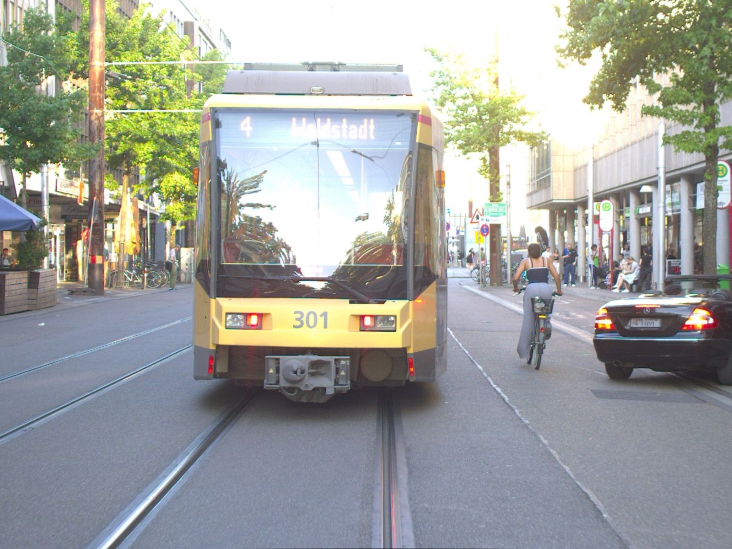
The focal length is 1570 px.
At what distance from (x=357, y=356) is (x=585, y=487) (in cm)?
425

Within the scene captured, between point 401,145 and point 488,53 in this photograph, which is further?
point 488,53

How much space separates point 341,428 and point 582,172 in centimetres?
6163

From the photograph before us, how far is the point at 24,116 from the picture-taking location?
138ft

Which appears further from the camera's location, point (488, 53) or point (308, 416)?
point (488, 53)

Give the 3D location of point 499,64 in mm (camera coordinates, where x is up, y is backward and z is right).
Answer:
(9255, -69450, 5906)

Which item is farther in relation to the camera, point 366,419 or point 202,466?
point 366,419

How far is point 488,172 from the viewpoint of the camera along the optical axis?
72425 mm

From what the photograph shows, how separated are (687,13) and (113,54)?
28495 millimetres

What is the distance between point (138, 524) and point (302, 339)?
476 cm

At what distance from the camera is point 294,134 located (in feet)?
47.3

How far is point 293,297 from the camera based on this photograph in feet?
45.5

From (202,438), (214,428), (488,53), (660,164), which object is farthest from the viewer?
(488,53)

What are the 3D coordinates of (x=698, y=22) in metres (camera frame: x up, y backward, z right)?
(4.02, -25.15, 5.35)

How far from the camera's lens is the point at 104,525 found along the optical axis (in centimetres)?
879

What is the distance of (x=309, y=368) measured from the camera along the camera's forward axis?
13.4m

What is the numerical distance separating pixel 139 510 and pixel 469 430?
4.64 meters

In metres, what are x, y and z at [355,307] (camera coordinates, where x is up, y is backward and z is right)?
(-0.29, -13.82, -0.09)

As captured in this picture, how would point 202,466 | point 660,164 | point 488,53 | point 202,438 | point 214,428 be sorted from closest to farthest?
point 202,466
point 202,438
point 214,428
point 660,164
point 488,53

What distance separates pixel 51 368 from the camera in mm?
20341

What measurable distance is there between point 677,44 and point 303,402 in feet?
45.5

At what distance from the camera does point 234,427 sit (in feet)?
44.2

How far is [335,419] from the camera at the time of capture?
14.3 metres
